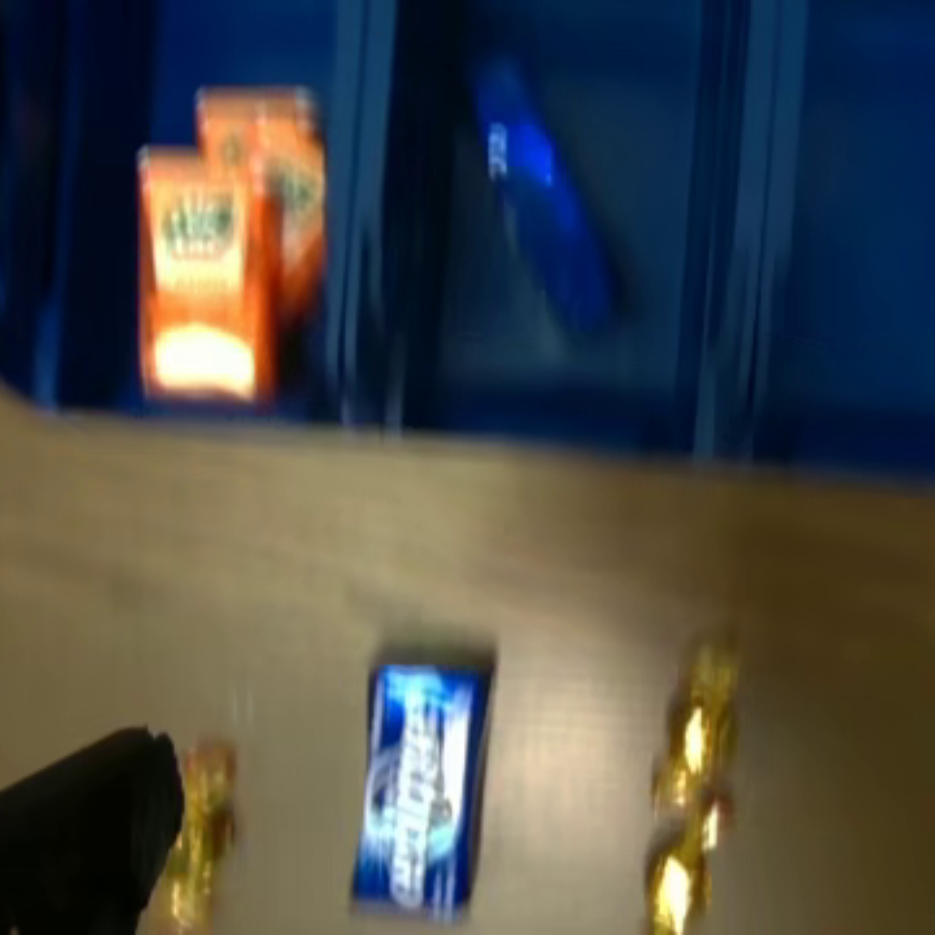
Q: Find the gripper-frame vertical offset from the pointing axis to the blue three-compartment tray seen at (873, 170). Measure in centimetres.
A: It's 3 centimetres up.
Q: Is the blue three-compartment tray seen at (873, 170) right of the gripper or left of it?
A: Pretty sure it's right.
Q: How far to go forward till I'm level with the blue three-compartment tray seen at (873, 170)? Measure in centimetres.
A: Around 23 centimetres to go.
